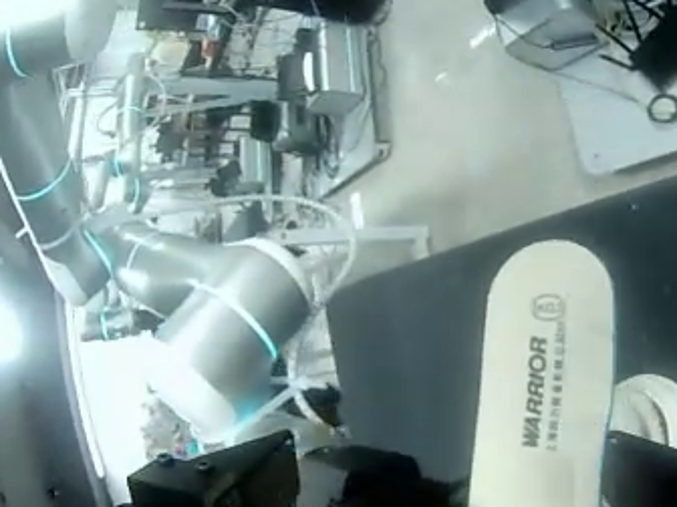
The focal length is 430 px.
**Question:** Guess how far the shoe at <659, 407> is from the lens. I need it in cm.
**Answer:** 22.5 cm

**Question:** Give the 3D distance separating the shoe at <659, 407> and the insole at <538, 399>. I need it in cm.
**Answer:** 15.2 cm

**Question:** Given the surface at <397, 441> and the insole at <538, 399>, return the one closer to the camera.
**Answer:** The insole at <538, 399>

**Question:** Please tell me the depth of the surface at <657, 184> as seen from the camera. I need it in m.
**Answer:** 0.254 m

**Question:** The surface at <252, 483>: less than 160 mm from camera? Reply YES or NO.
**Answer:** YES

